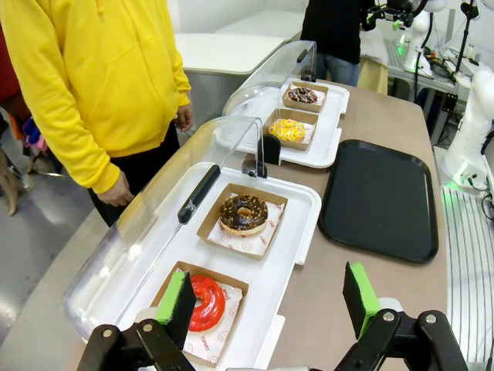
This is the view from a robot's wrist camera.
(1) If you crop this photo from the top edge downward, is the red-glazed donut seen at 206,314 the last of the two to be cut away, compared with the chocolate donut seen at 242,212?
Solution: yes
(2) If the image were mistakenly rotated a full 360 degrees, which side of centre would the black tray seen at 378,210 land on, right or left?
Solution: right
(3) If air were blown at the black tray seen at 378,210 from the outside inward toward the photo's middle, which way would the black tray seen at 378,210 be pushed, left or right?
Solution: left
